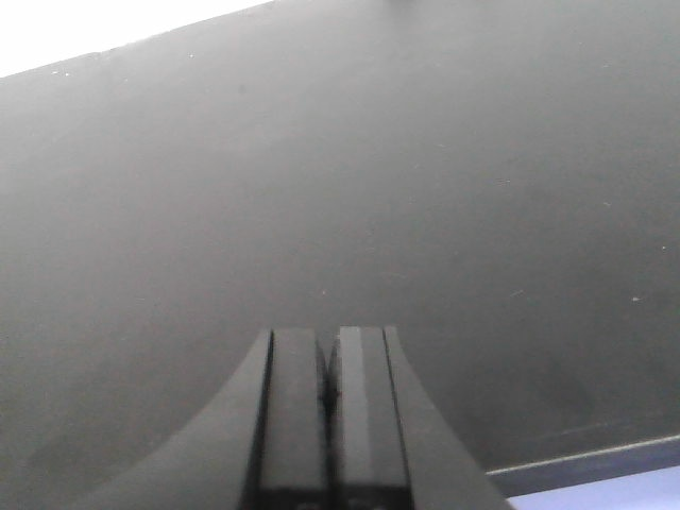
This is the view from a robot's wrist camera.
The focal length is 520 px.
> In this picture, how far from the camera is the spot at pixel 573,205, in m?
Roughly 0.307 m
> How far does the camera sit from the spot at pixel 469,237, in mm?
Roughly 307 mm
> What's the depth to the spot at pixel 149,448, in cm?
Roughly 25.1 cm
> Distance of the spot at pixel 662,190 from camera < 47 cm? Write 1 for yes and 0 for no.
1
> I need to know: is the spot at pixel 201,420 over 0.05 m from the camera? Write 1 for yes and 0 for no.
1
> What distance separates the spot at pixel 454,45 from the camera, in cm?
Roughly 51.2 cm
